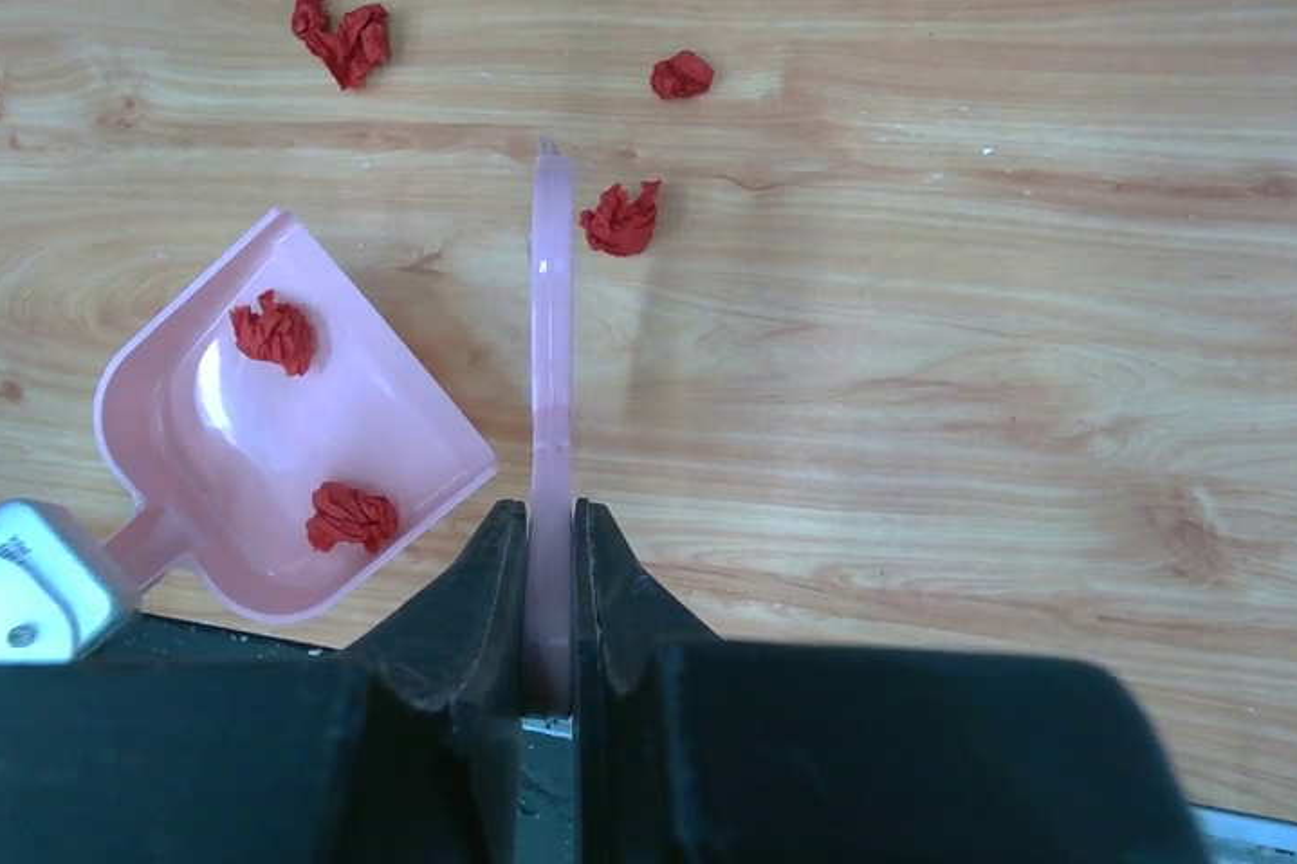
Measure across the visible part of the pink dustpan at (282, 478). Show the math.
Real span ≈ 13.8 cm
Endpoints: (150, 324), (366, 576)
Apparent span = √((366 − 150)² + (576 − 324)²) = 332 px
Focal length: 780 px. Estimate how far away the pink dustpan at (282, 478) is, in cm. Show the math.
Depth = focal length × real span / apparent span = 780 × 13.8 / 332 = 32.4 cm
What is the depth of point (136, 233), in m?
0.422
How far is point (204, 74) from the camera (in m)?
0.409
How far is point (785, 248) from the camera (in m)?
0.350
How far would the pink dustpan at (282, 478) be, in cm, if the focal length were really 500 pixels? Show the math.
Depth = focal length × real span / apparent span = 500 × 13.8 / 332 = 20.8 cm
